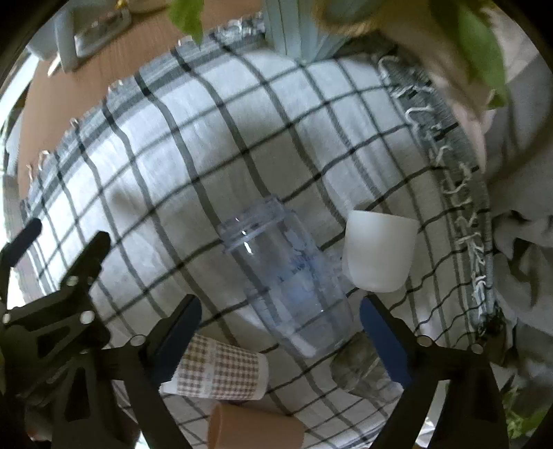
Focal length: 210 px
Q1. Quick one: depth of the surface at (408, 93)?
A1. Around 18.5 cm

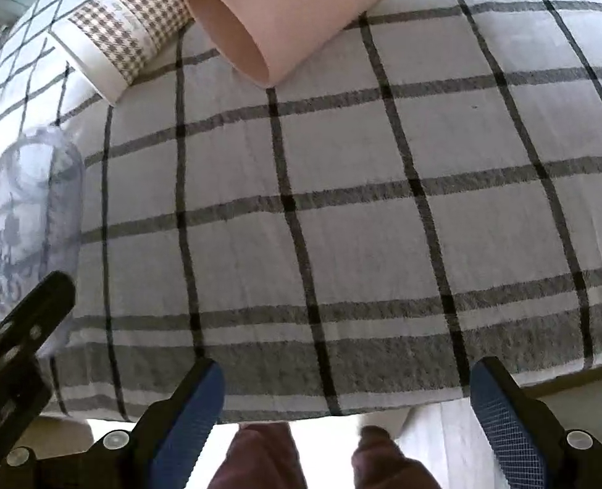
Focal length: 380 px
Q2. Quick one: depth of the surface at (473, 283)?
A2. Around 14.5 cm

